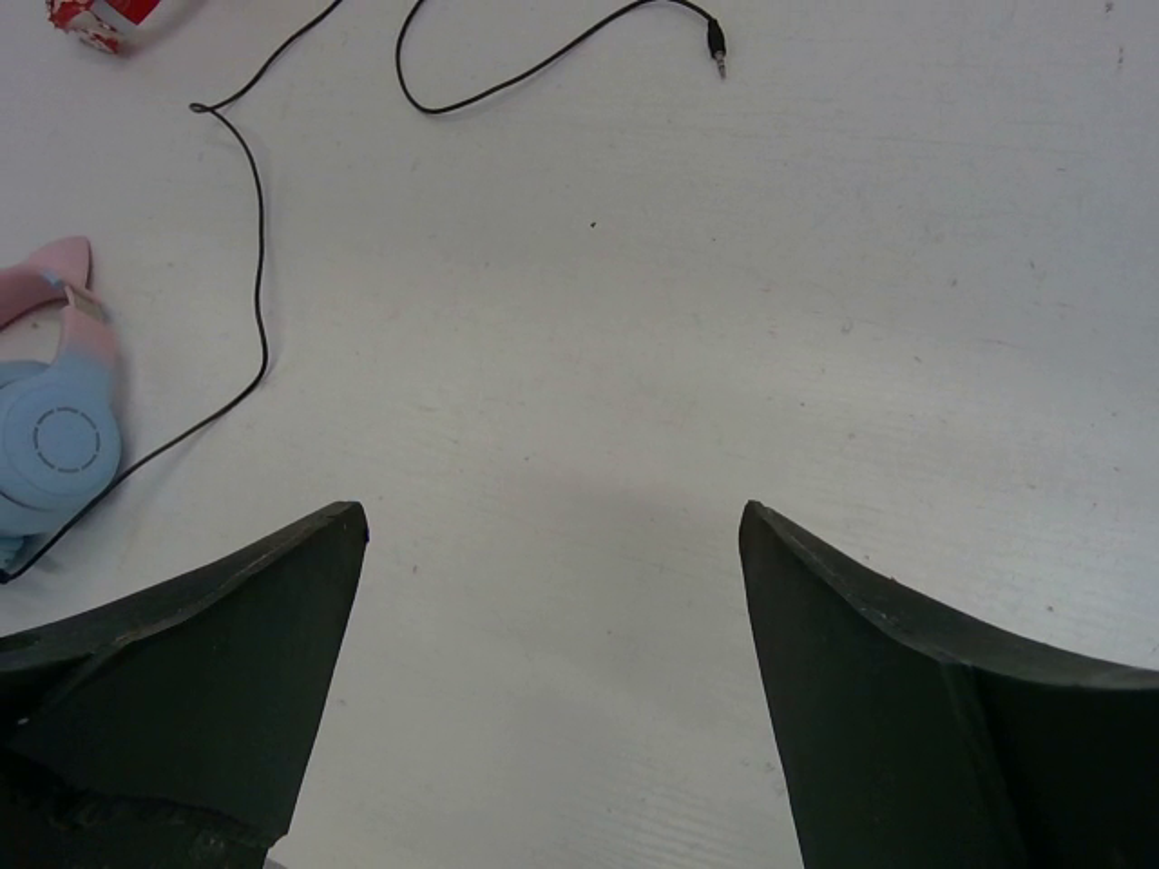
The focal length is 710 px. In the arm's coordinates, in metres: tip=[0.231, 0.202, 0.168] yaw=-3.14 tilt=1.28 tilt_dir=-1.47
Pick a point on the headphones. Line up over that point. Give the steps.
Headphones: at (58, 424)
Where the gripper would land: (677, 620)
Offset right in the picture ≈ -0.306 m
Offset up in the picture ≈ 0.099 m
Picture right, in the arm's axes = (cos(yaw), sin(yaw)) = (cos(-3.14), sin(-3.14)) = (-1.000, -0.002)
Picture up, in the arm's axes = (-sin(yaw), cos(yaw)) = (0.002, -1.000)
Move = offset right · picture right + offset up · picture up = -0.306 · (-1.000, -0.002) + 0.099 · (0.002, -1.000) = (0.306, -0.098) m
Target = tip + move = (0.231, 0.202) + (0.306, -0.098) = (0.537, 0.104) m
Length of the move = √(0.306² + (-0.098)²) = 0.321 m
Lined up before moving (within 0.02 m)? 0.321 ≥ 0.02, so no
